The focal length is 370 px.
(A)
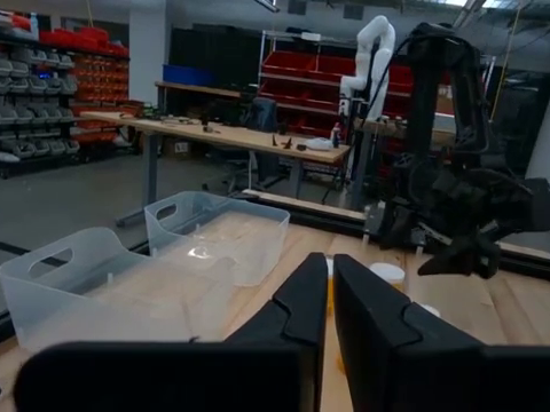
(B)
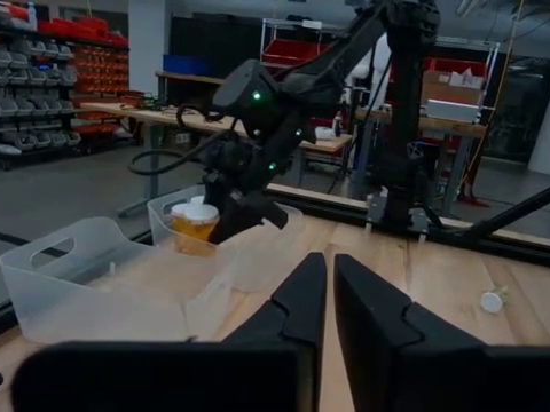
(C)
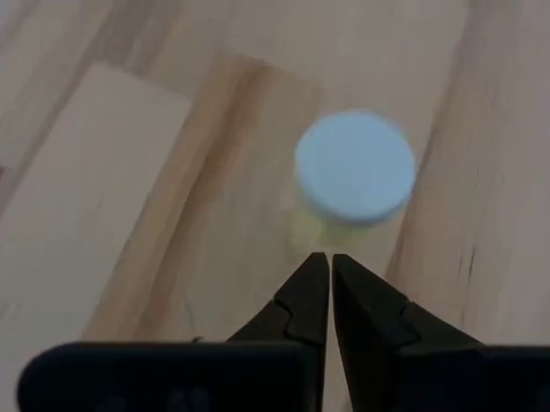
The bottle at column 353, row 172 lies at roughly 0.08m from the camera.
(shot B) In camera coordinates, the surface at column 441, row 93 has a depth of 2.19m.
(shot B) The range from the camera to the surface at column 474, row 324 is 0.46m.
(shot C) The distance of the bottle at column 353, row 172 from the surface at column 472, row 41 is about 0.13m.
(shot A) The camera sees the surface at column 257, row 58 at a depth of 4.43m.
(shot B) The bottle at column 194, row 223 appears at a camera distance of 0.51m.
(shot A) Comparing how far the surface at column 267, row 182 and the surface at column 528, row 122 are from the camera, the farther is the surface at column 528, row 122.
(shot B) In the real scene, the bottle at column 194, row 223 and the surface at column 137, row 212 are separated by 2.61m, point to point.
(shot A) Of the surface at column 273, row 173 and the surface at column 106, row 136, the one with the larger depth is the surface at column 106, row 136.
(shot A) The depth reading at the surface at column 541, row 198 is 0.48m.
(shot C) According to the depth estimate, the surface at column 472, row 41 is 0.16m from the camera.
